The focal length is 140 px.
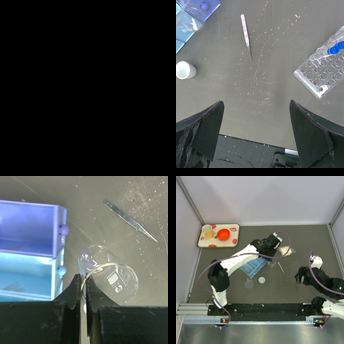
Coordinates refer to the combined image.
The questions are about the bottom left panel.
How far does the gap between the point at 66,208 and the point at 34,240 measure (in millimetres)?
88

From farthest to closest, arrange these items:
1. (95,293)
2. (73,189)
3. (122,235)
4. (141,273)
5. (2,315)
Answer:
(141,273)
(122,235)
(73,189)
(95,293)
(2,315)

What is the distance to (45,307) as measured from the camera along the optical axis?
3.4cm

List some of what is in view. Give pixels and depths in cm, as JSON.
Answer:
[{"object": "blue drawer box", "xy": [15, 249], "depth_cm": 21.7}]

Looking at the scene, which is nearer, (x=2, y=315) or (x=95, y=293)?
(x=2, y=315)

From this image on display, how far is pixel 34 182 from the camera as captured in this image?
0.24 m

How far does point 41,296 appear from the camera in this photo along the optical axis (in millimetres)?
235

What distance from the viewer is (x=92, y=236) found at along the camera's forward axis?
269 mm

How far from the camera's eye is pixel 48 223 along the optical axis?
0.26 m

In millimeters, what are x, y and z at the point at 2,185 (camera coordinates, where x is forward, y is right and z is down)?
(245, -148, -135)

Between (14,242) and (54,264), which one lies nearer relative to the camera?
(54,264)

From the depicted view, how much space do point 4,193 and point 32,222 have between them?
2.79 inches

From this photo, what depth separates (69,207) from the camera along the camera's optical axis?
0.25 m

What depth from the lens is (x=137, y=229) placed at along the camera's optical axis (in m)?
0.26

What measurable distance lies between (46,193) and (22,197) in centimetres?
4.6

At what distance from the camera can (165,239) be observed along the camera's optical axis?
0.27 m

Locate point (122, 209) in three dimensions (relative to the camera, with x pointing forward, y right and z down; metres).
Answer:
(0.250, 0.070, -0.092)

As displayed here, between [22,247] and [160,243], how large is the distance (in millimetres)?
258
